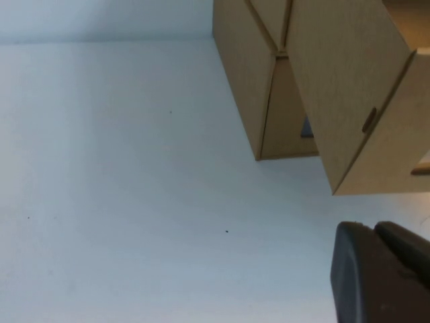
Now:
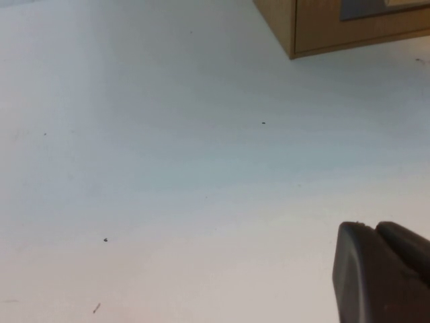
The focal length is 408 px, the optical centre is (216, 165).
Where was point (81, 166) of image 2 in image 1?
[63, 259]
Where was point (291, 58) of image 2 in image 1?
[257, 159]
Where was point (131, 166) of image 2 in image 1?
[108, 265]
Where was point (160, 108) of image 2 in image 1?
[138, 199]
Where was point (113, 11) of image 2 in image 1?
[99, 73]
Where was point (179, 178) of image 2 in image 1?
[150, 284]
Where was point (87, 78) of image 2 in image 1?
[71, 154]
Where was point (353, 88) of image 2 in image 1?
[306, 201]
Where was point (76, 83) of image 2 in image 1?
[61, 159]
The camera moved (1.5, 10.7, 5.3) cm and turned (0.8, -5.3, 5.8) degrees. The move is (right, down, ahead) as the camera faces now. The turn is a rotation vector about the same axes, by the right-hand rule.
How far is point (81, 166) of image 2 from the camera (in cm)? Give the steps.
Match in image 1: (63, 259)
Lens distortion: small
Without the rotation = (63, 259) rotated by (-0.8, 5.3, -5.8) degrees = (114, 275)
Parallax in y = 275 − 166 = 109 px
Pixels from centre = 275 − 165 = 110 px
Depth = (focal length × move down − pixels from centre × move ahead) / parallax = (408 × 10.7 − 110 × 5.3) / 109 = (4365.6 − 583) / 109 = 3782.6 / 109 = 34.7 cm
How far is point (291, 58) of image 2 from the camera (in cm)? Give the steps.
Match in image 1: (257, 159)
Lens distortion: small
Without the rotation = (257, 159) rotated by (-0.8, 5.3, -5.8) degrees = (295, 159)
Parallax in y = 159 − 58 = 101 px
Pixels from centre = 159 − 165 = -6 px
Depth = (focal length × move down − pixels from centre × move ahead) / parallax = (408 × 10.7 − (-6) × 5.3) / 101 = (4365.6 − (-31.8)) / 101 = 4397.4 / 101 = 43.5 cm
